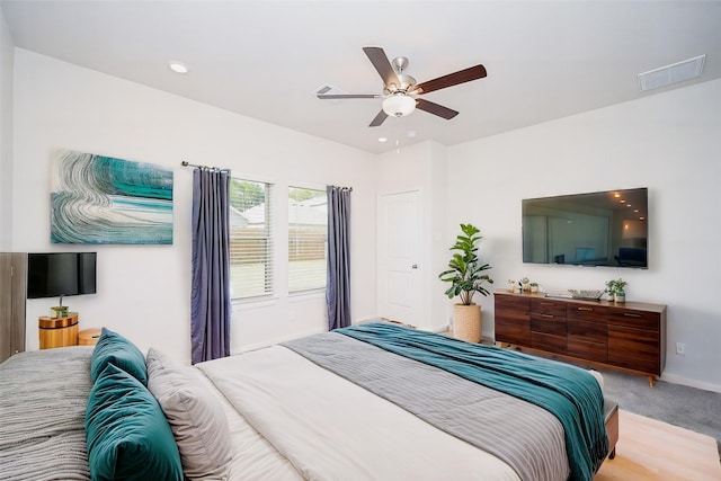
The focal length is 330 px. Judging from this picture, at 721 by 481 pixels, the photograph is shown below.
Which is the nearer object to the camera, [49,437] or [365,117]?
[49,437]

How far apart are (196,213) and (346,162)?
7.90ft

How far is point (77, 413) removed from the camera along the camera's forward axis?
112cm

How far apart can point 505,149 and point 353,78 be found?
2.53m

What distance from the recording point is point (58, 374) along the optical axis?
1.41 metres

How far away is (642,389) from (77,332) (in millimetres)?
4913

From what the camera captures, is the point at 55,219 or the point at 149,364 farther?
the point at 55,219

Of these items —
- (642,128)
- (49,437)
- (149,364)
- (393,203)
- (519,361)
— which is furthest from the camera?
(393,203)

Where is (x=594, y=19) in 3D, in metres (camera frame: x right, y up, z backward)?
(1.60, 1.51, -2.23)

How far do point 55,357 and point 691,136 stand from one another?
5222mm

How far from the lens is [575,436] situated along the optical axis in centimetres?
144

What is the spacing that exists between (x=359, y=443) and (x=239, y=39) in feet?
9.10

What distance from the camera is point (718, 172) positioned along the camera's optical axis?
301cm

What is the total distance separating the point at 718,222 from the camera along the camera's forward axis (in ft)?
9.87

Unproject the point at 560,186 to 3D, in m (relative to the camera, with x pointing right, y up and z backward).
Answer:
(2.45, 0.66, -4.00)

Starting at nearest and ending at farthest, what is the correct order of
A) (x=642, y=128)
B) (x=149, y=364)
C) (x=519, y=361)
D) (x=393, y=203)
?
1. (x=149, y=364)
2. (x=519, y=361)
3. (x=642, y=128)
4. (x=393, y=203)

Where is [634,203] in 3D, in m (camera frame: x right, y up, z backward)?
(2.80, 0.38, -3.33)

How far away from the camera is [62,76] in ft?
9.18

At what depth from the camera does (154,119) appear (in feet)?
10.8

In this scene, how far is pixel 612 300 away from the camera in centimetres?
342

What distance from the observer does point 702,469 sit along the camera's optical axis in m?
1.93

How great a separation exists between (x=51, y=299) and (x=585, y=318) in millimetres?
4921

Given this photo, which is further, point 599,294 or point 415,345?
point 599,294
